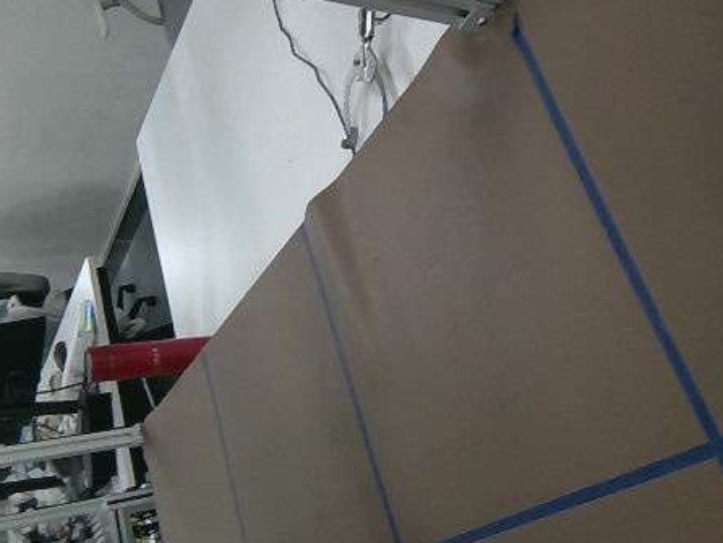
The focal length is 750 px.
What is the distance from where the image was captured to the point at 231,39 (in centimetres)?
131.8

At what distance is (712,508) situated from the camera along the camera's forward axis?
46.4cm

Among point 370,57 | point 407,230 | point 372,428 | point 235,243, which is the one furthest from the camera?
point 235,243

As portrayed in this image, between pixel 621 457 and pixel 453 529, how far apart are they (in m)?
0.222

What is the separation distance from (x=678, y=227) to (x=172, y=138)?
1290 millimetres

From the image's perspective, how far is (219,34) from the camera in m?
1.358

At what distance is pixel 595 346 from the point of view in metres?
0.536

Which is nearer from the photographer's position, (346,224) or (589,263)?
(589,263)

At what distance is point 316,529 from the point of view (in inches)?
36.03

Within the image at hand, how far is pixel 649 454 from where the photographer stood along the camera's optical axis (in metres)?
0.503

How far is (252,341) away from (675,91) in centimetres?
71.1

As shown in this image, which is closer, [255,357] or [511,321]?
[511,321]

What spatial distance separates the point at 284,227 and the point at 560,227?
0.675m

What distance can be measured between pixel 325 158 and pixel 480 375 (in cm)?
51.4

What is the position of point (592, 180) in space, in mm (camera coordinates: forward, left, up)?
(532, -167, 66)

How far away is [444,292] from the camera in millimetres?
682

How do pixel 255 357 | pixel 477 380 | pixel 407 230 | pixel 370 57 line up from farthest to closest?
pixel 255 357 → pixel 370 57 → pixel 407 230 → pixel 477 380

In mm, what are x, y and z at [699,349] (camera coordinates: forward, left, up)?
(466, -215, -50)

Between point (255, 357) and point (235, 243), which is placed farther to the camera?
point (235, 243)

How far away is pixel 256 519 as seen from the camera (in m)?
1.064

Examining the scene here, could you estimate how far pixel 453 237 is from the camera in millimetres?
669

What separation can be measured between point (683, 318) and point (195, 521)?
1013 millimetres

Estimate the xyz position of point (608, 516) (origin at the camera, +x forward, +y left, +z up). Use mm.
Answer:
(534, -178, -177)
